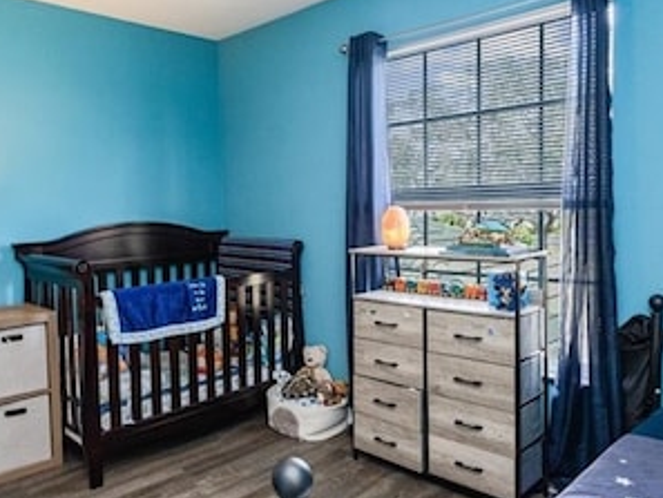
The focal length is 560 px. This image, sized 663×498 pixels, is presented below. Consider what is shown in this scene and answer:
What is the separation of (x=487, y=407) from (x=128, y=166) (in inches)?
101

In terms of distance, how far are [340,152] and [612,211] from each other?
4.94 feet

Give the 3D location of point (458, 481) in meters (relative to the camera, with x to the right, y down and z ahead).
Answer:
(0.53, 1.04, 2.67)

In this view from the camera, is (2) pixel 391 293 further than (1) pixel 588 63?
Yes

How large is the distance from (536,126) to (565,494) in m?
1.69

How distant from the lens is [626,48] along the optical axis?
2.52m

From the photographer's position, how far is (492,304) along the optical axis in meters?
2.64

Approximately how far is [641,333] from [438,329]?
0.77 m

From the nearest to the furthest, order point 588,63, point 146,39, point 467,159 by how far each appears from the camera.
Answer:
1. point 588,63
2. point 467,159
3. point 146,39

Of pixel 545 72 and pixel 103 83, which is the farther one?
pixel 103 83

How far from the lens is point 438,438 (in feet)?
8.93

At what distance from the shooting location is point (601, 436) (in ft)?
8.39

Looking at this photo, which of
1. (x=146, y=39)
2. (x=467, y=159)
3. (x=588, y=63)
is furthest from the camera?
(x=146, y=39)

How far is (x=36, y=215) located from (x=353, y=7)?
2.25 metres

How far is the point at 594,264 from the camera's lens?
255 centimetres

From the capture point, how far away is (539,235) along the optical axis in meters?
2.86

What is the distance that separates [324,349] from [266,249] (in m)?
0.77

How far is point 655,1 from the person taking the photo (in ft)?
8.02

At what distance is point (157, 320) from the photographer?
9.29ft

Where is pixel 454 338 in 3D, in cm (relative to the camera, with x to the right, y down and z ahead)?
(51, 39, 265)

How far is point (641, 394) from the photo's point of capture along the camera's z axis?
252 centimetres

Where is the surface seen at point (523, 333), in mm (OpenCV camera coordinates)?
(773, 354, 2557)
